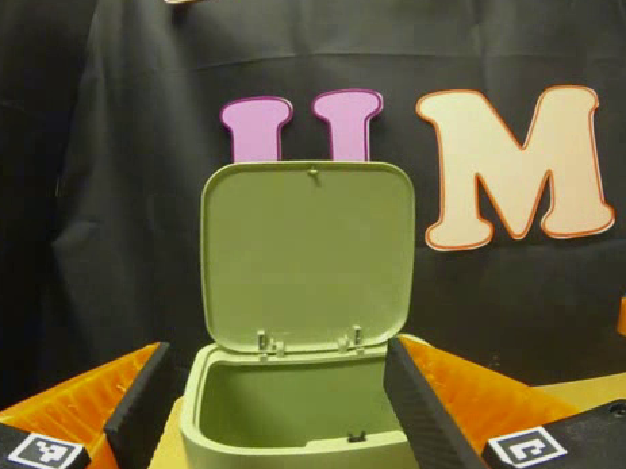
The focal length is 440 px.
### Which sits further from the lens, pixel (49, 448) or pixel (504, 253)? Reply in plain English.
Given pixel (504, 253) and pixel (49, 448), the farther one from the lens is pixel (504, 253).

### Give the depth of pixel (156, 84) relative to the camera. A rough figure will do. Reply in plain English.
From the lens, pixel (156, 84) is about 0.79 metres away.

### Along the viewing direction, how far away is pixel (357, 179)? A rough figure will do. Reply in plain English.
Pixel (357, 179) is at a depth of 0.37 metres.

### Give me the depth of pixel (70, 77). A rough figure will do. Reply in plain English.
From the lens, pixel (70, 77) is about 0.74 metres away.

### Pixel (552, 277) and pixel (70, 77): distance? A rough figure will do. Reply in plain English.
Straight-line distance, pixel (552, 277) to pixel (70, 77): 1.03 metres.

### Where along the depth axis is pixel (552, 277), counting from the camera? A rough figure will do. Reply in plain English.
The distance between the lens and pixel (552, 277) is 0.67 metres.

